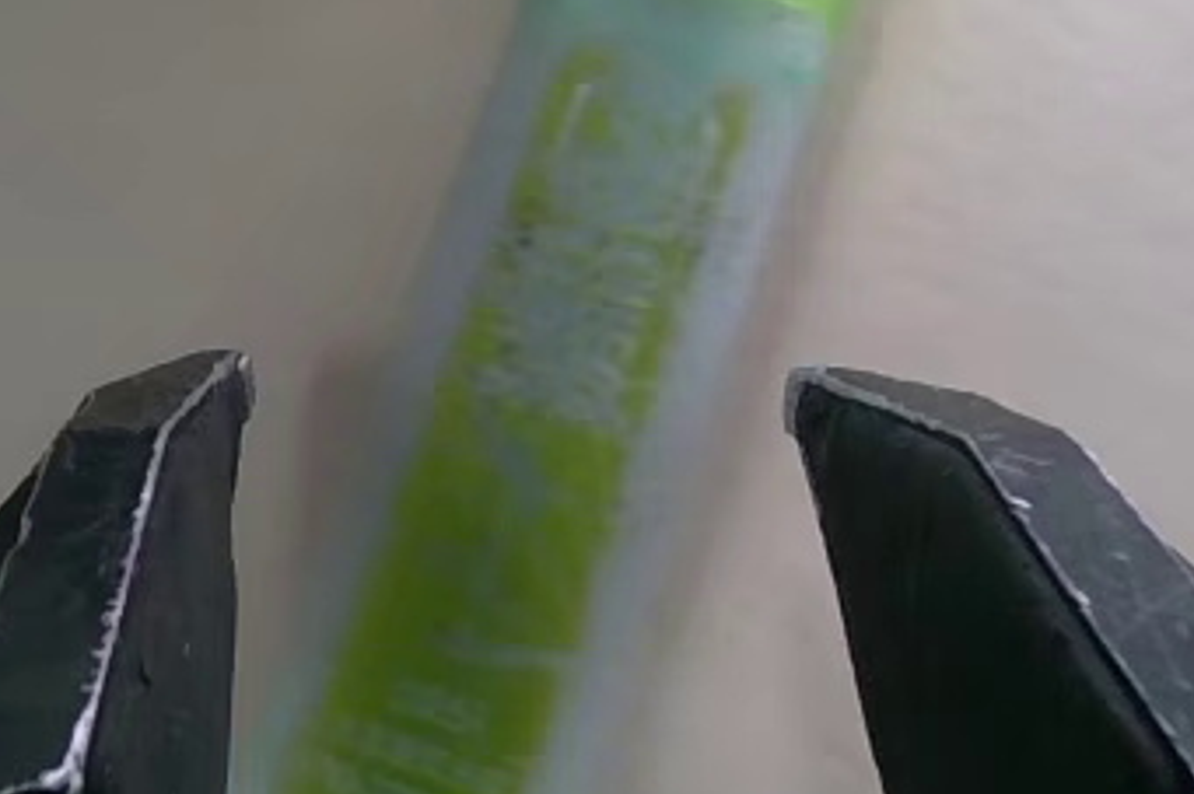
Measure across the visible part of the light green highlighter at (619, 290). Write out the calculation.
Real span ≈ 2.5 cm
Edge pixels: (443, 230), (738, 331)
Span in pixels = √((738 - 443)² + (331 - 230)²) = 312 px
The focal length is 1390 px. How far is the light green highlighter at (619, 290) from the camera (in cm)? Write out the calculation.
Distance = focal length × real span / span in pixels = 1390 × 2.5 / 312 = 11.1 cm
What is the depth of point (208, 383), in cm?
8.6
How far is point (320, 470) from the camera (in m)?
0.112
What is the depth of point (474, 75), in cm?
12.0
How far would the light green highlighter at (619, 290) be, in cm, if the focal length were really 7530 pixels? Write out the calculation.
Distance = focal length × real span / span in pixels = 7530 × 2.5 / 312 = 60.3 cm
